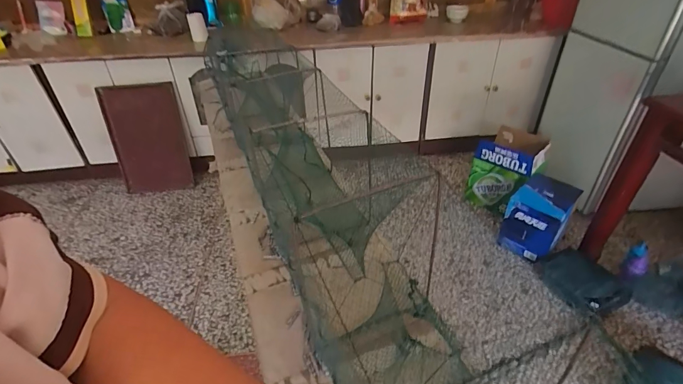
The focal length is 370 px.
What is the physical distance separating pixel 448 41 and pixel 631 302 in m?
1.468

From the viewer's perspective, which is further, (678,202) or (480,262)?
(678,202)

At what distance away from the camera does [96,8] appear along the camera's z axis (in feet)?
5.770

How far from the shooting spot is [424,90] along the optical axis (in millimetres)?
2186

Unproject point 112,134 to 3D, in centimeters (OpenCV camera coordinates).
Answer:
(-112.3, -28.2, 181.1)

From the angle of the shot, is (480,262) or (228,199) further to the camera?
(480,262)

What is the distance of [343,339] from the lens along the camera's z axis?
57.4 centimetres

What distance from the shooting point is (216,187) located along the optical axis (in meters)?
2.017

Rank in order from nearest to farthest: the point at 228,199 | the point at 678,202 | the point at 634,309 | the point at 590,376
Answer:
the point at 228,199 → the point at 590,376 → the point at 634,309 → the point at 678,202

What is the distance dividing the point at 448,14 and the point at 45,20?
2147mm

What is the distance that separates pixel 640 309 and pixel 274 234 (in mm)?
1426

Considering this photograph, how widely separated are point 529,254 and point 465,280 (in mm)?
299

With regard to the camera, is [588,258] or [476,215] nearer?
[588,258]

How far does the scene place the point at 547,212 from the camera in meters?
1.487

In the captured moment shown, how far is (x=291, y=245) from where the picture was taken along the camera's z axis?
75.1 centimetres

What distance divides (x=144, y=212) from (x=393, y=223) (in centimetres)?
124.2

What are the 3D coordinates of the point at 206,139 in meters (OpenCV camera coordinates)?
(-0.719, -0.280, 1.971)

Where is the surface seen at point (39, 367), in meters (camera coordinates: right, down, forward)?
(-0.159, 0.092, 0.194)

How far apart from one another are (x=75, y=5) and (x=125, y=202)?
0.966 meters

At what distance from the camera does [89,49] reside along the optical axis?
181.2 centimetres

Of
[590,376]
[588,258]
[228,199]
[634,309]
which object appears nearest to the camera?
[228,199]

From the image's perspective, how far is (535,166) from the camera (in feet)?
5.359

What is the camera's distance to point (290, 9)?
1.814 meters
